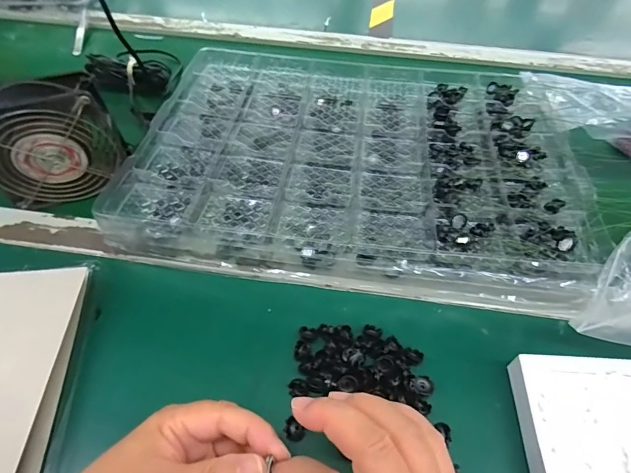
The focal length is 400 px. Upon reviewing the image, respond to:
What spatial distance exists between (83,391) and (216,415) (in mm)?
152

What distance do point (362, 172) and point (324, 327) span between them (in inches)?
6.74

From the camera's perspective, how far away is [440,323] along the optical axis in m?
0.34

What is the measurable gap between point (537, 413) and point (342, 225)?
0.702 feet

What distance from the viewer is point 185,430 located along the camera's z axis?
21.7 cm

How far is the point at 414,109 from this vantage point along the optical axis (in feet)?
1.59

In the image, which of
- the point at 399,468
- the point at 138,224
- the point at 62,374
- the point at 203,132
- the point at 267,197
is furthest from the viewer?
the point at 203,132

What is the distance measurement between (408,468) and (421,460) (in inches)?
0.44

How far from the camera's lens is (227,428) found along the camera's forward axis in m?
0.21

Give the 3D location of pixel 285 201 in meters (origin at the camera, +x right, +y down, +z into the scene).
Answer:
(-0.028, -0.033, 0.381)

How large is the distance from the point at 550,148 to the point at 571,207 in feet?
0.28

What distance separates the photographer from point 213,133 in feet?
1.49

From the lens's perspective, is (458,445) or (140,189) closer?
(458,445)

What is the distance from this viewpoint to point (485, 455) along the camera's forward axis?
0.905ft

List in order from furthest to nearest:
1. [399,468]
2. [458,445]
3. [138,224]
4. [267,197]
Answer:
[267,197]
[138,224]
[458,445]
[399,468]

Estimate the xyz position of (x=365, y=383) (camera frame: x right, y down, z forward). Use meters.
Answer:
(0.038, 0.111, 0.298)

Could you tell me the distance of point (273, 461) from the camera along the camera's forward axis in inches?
7.80

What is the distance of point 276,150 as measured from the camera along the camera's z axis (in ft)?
1.43

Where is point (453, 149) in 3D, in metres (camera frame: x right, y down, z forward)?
(0.152, -0.095, 0.426)

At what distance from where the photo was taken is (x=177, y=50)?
2.054 ft

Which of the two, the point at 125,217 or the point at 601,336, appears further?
the point at 125,217

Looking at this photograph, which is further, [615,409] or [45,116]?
[45,116]

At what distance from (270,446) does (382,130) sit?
36.4 centimetres
